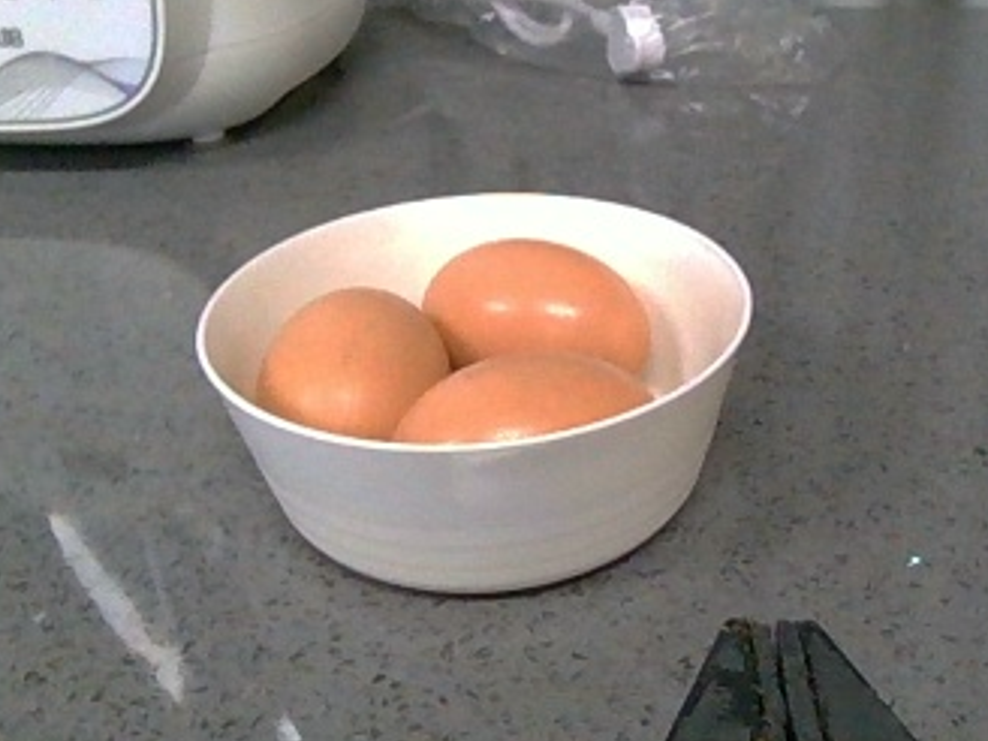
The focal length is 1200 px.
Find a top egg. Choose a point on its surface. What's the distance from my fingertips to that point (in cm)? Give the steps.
Where the fingertips would meet: at (738, 654), depth: about 10.0 cm
Top egg: at (510, 296), depth: about 28.0 cm
Forward = object depth - fingertip depth = 28.0 - 10.0 = 18.0 cm
Right of the fingertips: about -3.9 cm
Down from the fingertips: about -4.3 cm
Total distance = sqrt(forward^2 + right^2 + down^2) = sqrt(18.0^2 + (-3.9)^2 + (-4.3)^2) = 18.9 cm
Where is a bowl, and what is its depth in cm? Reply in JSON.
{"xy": [543, 507], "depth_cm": 22.5}
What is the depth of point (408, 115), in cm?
51.7
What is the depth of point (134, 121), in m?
0.443
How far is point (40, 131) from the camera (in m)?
0.439
